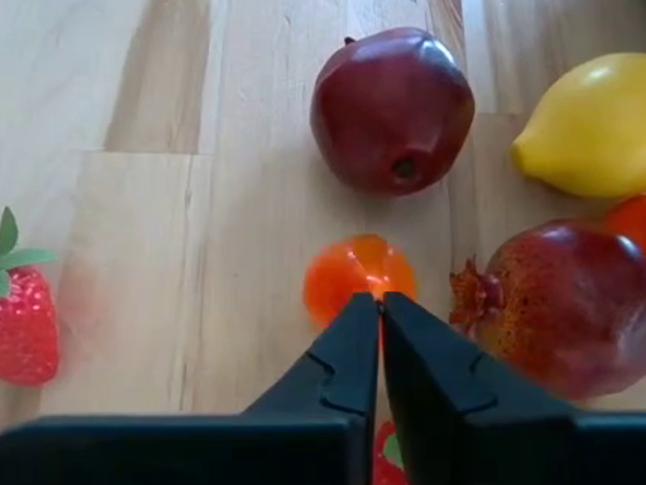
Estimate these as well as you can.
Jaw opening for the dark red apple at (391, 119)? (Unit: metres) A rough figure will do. My estimate is 0.04 m.
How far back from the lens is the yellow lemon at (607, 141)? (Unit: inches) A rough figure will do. Close to 5 in.
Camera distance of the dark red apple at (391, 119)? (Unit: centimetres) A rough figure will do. Depth: 13 cm.
